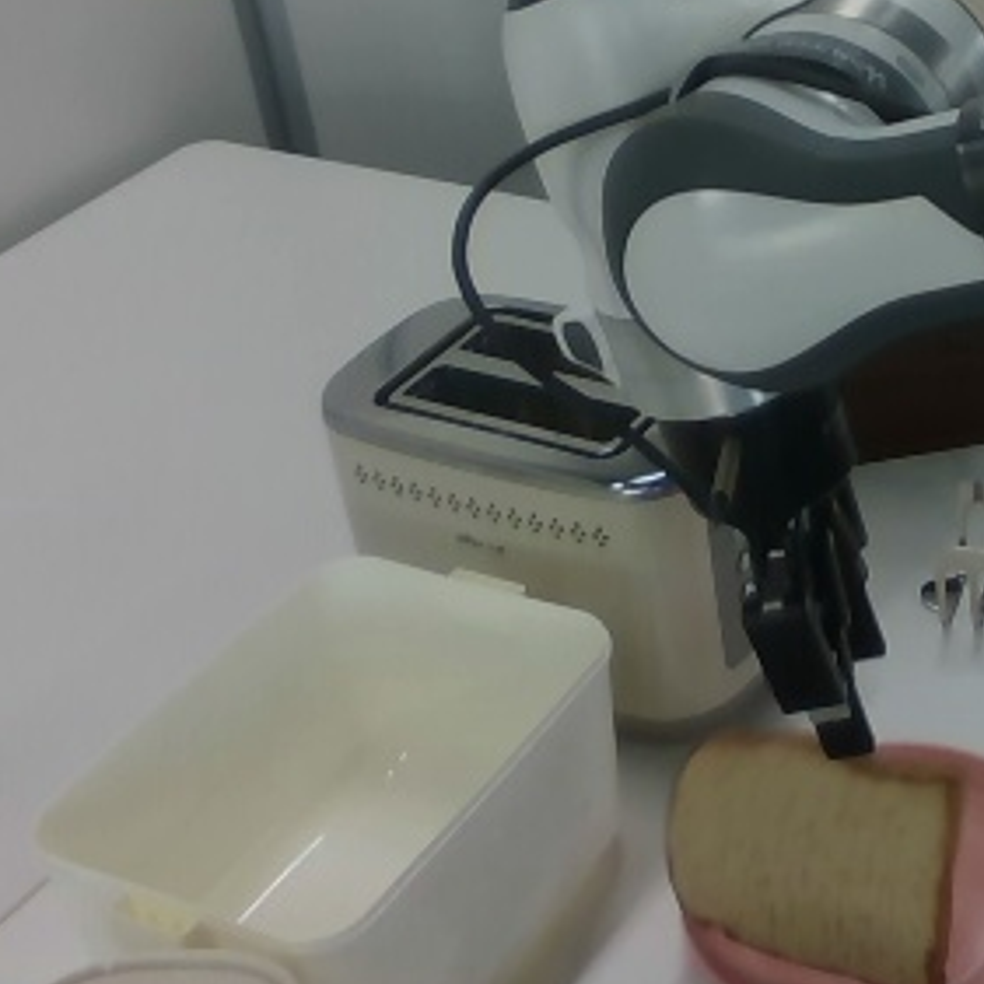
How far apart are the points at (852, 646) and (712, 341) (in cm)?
31.4
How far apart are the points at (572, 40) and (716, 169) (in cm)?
11.9
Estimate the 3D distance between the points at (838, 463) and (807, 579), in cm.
4.9
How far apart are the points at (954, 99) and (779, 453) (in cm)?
17.4
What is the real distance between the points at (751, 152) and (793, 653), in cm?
26.2
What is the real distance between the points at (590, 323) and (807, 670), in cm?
16.2
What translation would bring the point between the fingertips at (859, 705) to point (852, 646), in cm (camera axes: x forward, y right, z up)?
2.2, -0.3, 2.4
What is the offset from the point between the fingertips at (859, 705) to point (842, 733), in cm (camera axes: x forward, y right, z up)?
-4.7, -0.9, -0.5
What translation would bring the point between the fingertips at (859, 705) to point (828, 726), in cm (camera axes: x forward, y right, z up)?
-4.8, -1.4, -0.2
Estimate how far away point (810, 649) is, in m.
0.841
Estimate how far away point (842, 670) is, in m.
0.876
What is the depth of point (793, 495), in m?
0.843
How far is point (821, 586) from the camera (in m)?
0.873
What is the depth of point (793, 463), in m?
0.837
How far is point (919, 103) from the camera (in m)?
0.709
